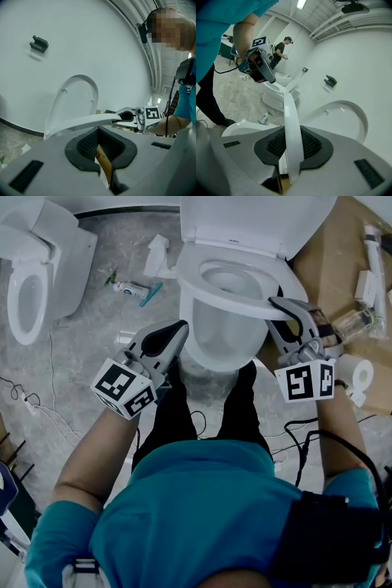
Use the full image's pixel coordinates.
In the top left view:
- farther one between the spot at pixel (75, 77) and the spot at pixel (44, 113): spot at pixel (44, 113)
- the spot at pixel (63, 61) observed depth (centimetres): 51
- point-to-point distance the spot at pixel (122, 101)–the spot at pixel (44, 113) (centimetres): 139
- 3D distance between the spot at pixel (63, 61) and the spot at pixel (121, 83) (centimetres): 99
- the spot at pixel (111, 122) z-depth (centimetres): 25
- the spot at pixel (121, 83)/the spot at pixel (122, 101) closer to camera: spot at pixel (121, 83)
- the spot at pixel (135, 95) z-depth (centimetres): 156
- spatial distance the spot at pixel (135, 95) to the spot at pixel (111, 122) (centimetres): 167
